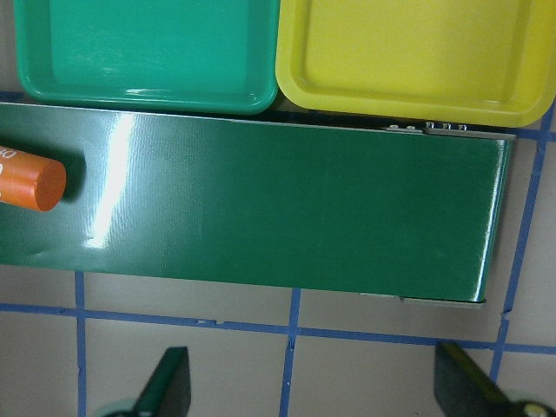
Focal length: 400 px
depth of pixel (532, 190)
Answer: Pixel (532, 190) sits about 17 in away.
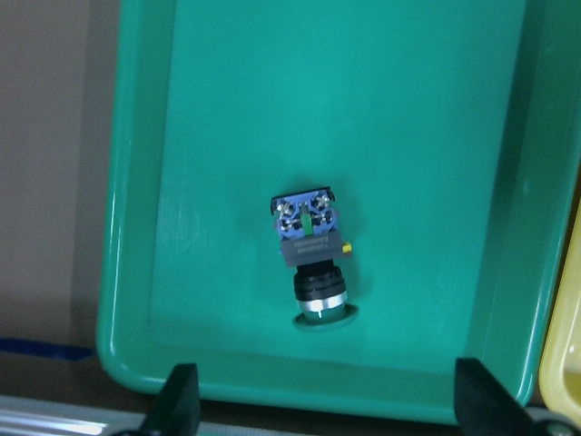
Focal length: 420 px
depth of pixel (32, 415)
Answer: Pixel (32, 415) sits about 8 in away.
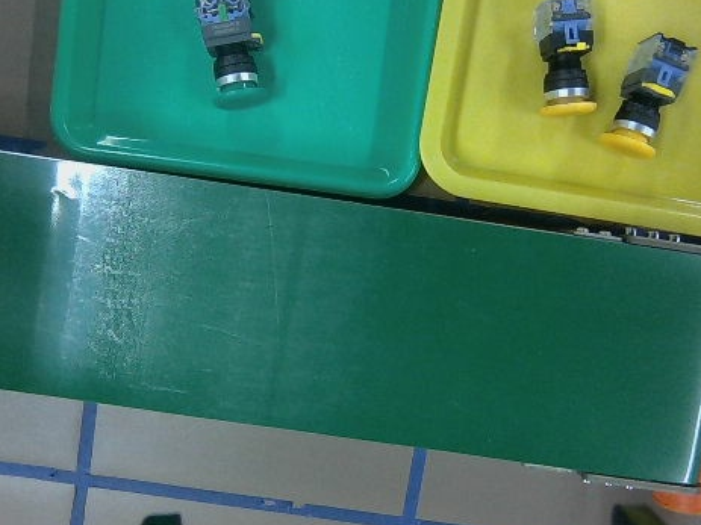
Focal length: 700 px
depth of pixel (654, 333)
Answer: Pixel (654, 333) sits about 18 in away.
